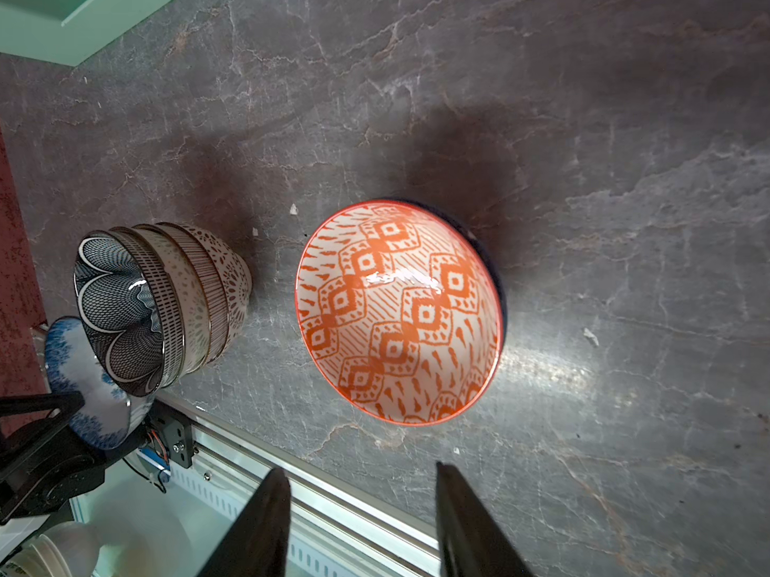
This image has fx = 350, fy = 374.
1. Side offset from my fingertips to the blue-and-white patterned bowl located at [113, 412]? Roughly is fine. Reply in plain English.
From here, 27 cm to the left.
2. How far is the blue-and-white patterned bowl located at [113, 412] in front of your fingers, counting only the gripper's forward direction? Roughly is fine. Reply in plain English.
I'd say 22 cm.
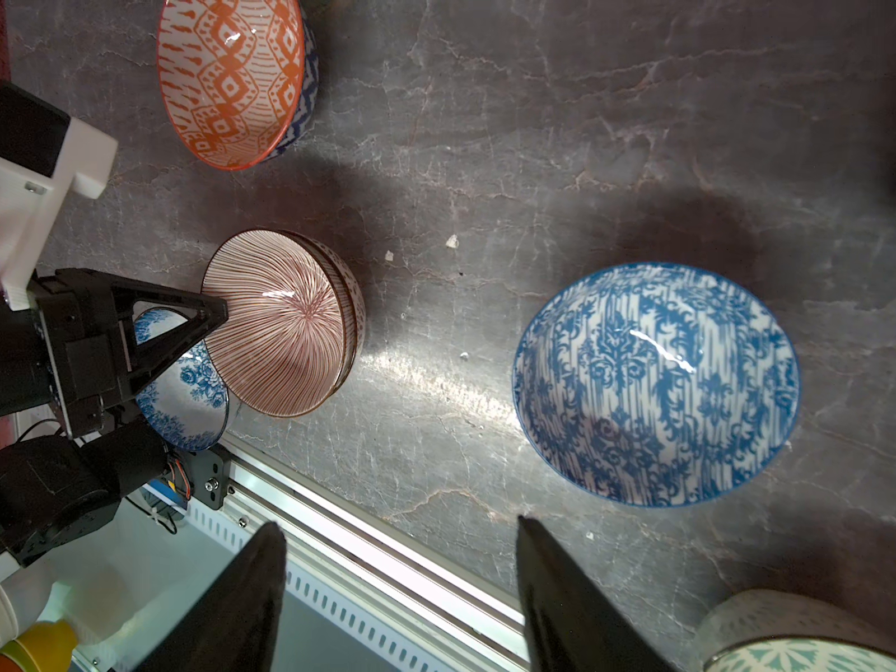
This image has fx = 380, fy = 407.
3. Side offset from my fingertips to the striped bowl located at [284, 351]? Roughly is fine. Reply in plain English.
From here, 8 cm to the left.
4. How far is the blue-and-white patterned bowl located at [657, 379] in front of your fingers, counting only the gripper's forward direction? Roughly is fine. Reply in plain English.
I'd say 12 cm.
